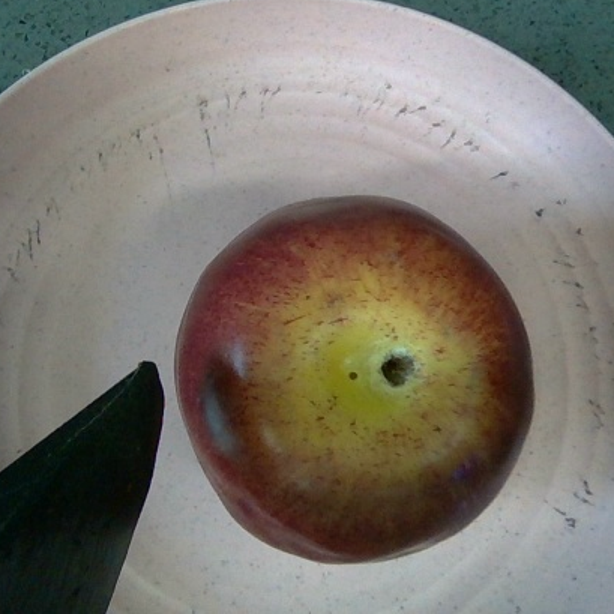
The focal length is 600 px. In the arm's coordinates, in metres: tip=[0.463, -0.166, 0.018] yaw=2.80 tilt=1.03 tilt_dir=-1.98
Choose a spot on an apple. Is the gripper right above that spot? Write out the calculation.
Apple: pixel (355, 389)
Going straight down, the gripper lands at: (391, 393)
Error right in the picture ~ -0.006 m
Error up in the picture ~ 0.001 m
Picture right, in the arm's axes = (cos(yaw), sin(yaw)) = (cos(2.80), sin(2.80)) = (-0.942, 0.335)
Picture up, in the arm's axes = (-sin(yaw), cos(yaw)) = (-0.335, -0.942)
Move = error right * picture right + error up * picture up = -0.006 * (-0.942, 0.335) + 0.001 * (-0.335, -0.942) = (0.005, -0.003) m
New position = tip + move = (0.463, -0.166) + (0.005, -0.003) = (0.468, -0.169) m
Distance to move = sqrt(0.005**2 + (-0.003)**2) = 0.006 m
Lined up (within 0.02 m)? 0.006 < 0.02, so yes
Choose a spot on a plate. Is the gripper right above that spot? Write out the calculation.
Plate: pixel (35, 269)
Going straight down, the gripper lands at: (391, 393)
Error right in the picture ~ -0.091 m
Error up in the picture ~ 0.051 m
Picture right, in the arm's axes = (cos(yaw), sin(yaw)) = (cos(2.80), sin(2.80)) = (-0.942, 0.335)
Picture up, in the arm's axes = (-sin(yaw), cos(yaw)) = (-0.335, -0.942)
Move = error right * picture right + error up * picture up = -0.091 * (-0.942, 0.335) + 0.051 * (-0.335, -0.942) = (0.069, -0.079) m
New position = tip + move = (0.463, -0.166) + (0.069, -0.079) = (0.532, -0.245) m
Distance to move = sqrt(0.069**2 + (-0.079)**2) = 0.105 m
Lined up (within 0.02 m)? 0.105 >= 0.02, so no
